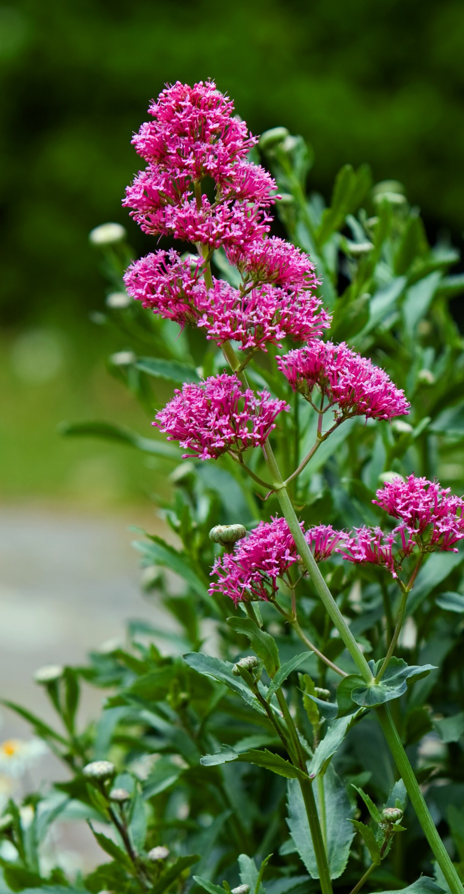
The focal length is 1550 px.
[request] Which of the green leaf at pixel (120, 437) and the pointed green leaf at pixel (332, 824) is at the front, depth-wise?
[reply] The pointed green leaf
[request] How far away from the viewer does the spot at pixel (350, 544) sit? Measure in centimeters.
[reply] About 47.3 centimeters
[request] Is the spot at pixel (343, 389) more remote from the camera than the spot at pixel (158, 687)? Return a boolean.
[reply] False
[request] Estimate depth: the spot at pixel (384, 394). Measure in centimeters.
[reply] About 46.3 centimeters
